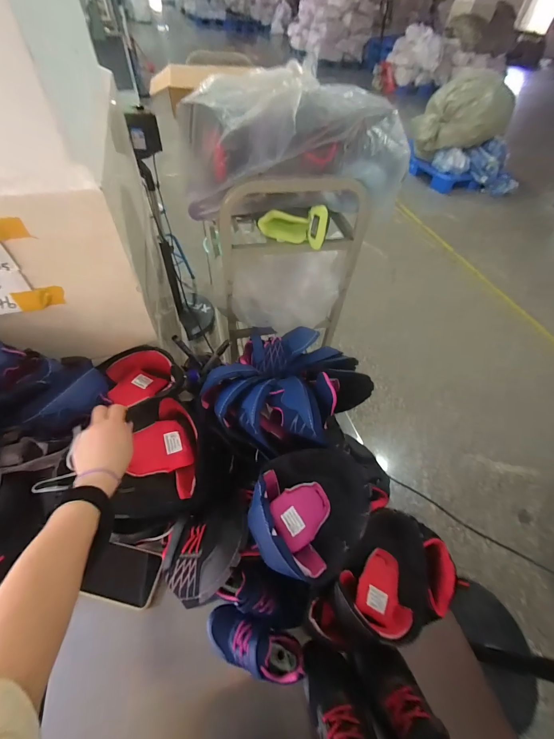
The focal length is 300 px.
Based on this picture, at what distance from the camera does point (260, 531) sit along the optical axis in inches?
16.60

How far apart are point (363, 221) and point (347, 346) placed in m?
1.299

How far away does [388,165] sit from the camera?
1.777ft

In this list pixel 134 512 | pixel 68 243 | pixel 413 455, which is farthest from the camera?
pixel 413 455

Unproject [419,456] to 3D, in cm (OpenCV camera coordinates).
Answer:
(68.9, 42.3, 145.2)

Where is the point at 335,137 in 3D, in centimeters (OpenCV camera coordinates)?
(9.3, -37.0, 47.8)

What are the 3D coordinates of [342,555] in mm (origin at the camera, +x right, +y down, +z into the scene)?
(92, 260, 419)

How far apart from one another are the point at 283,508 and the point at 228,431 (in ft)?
0.477

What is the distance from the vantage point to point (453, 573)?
470 millimetres

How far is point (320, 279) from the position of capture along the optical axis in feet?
2.559

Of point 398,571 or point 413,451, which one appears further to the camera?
point 413,451

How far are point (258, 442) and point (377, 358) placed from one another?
59.97 inches

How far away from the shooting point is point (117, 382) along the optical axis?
589 millimetres

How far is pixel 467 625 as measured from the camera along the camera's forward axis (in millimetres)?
1118

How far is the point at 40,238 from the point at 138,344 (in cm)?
23.5

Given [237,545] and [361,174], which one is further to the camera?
[361,174]

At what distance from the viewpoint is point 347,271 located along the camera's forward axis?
0.692 m

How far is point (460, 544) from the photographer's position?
49.55 inches

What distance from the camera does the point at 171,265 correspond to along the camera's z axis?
1.615 meters

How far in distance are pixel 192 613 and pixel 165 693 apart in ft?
0.366

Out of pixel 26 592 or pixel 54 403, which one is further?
pixel 54 403

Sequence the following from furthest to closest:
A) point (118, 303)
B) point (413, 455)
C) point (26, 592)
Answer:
point (413, 455) > point (118, 303) > point (26, 592)

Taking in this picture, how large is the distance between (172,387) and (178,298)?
1.427 meters
